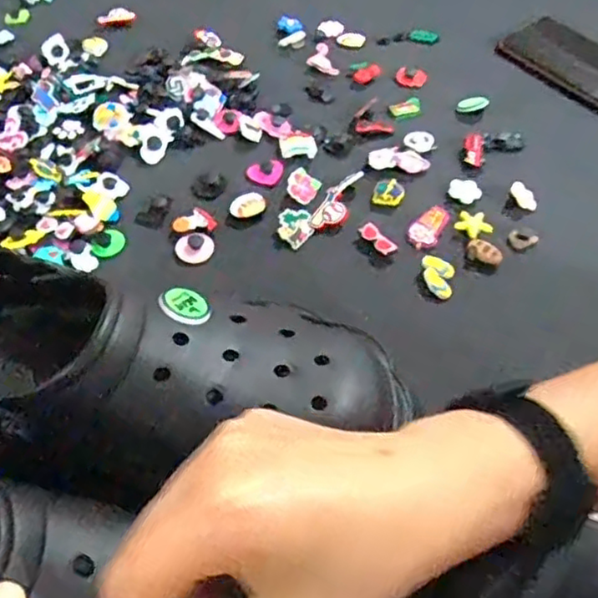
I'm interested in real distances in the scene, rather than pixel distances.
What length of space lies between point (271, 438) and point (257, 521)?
0.115 feet

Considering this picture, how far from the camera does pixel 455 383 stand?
1.505 ft

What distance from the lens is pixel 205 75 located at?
1.887 feet

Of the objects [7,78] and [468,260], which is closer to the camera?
[468,260]

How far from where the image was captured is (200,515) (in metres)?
0.20

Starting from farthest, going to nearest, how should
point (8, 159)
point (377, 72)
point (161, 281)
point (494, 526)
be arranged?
point (377, 72) → point (8, 159) → point (161, 281) → point (494, 526)

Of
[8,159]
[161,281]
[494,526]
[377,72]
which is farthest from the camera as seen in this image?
[377,72]

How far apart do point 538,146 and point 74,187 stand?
0.36m

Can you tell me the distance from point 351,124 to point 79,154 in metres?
0.22

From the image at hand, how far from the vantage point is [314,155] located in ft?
1.69

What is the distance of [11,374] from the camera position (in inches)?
14.08

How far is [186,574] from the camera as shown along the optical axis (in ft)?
0.66

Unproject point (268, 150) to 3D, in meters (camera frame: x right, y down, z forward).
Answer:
(-0.024, -0.119, 0.523)

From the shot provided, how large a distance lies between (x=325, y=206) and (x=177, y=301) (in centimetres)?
18.3

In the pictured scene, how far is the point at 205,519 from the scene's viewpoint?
0.20 m

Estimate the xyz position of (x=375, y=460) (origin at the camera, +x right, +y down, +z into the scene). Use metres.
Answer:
(0.026, 0.055, 0.227)

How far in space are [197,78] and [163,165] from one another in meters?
0.11

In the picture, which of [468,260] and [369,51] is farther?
[369,51]

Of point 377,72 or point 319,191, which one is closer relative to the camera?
point 319,191

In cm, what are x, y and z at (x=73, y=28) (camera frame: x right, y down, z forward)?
(-22.2, -26.7, 63.4)

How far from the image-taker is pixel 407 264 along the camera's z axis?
459mm

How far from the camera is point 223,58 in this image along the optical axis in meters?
0.59

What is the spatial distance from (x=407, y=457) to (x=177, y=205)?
0.32m
